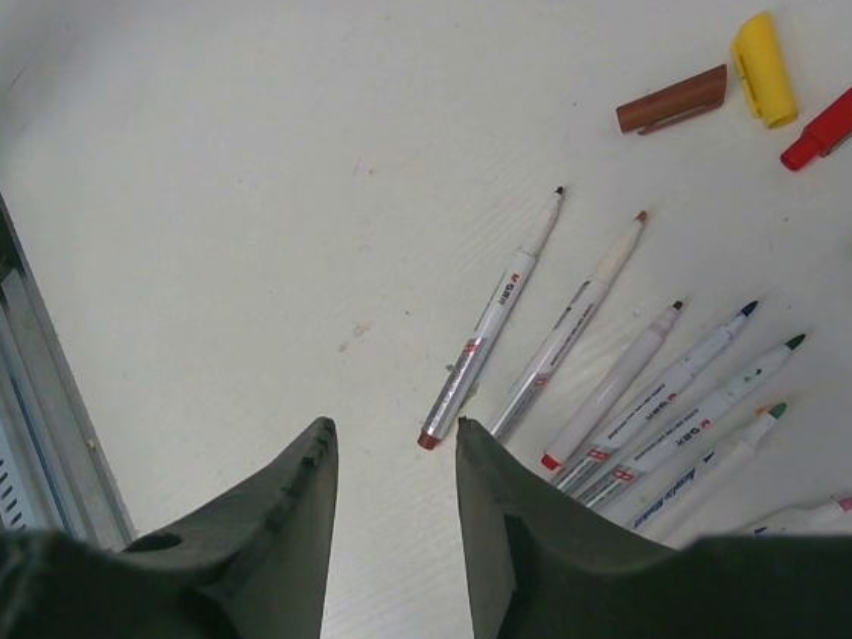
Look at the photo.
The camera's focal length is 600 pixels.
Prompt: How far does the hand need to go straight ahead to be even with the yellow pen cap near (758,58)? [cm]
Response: 14.8

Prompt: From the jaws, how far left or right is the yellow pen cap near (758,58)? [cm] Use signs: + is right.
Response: 13.5

